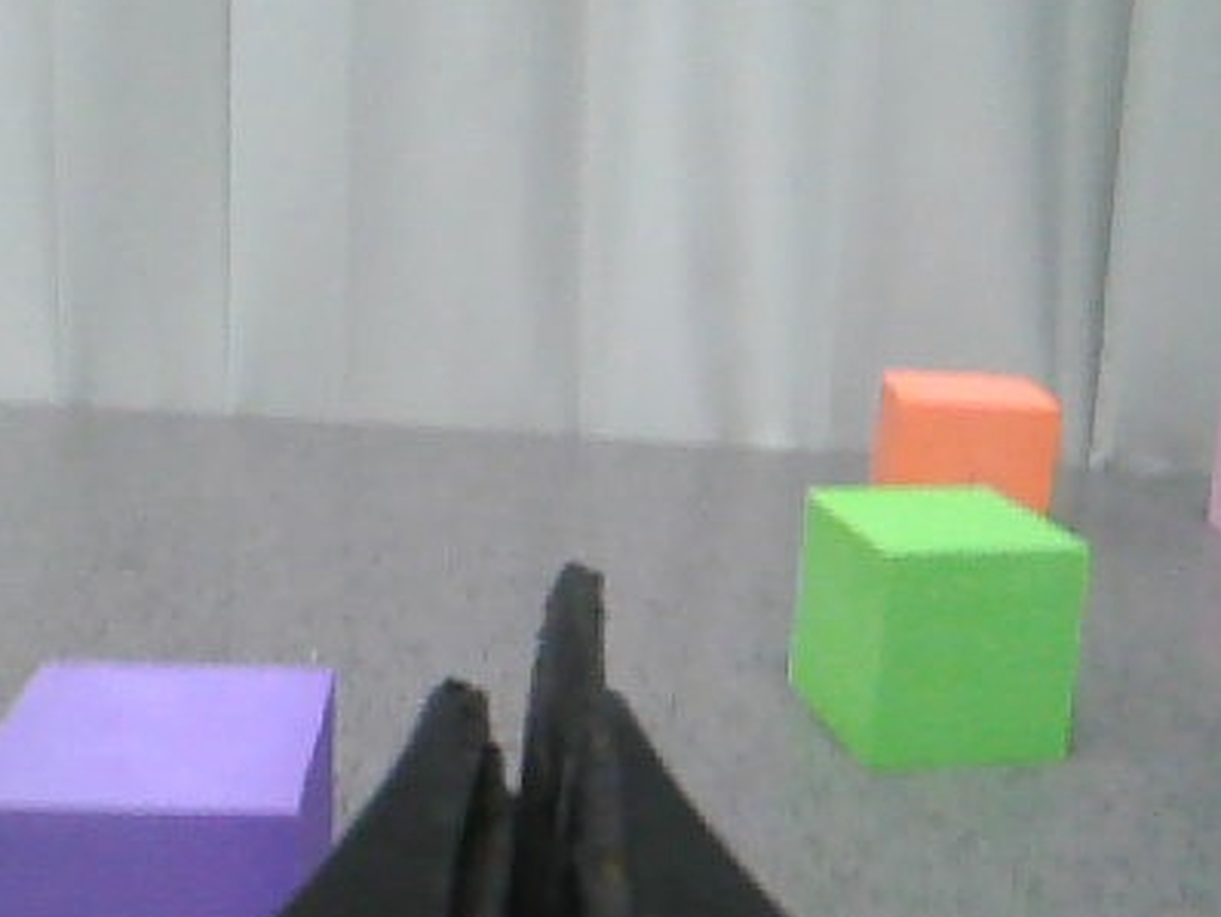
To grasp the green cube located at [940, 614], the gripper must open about 8.1 cm.
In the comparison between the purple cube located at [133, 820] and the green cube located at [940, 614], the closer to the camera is the purple cube.
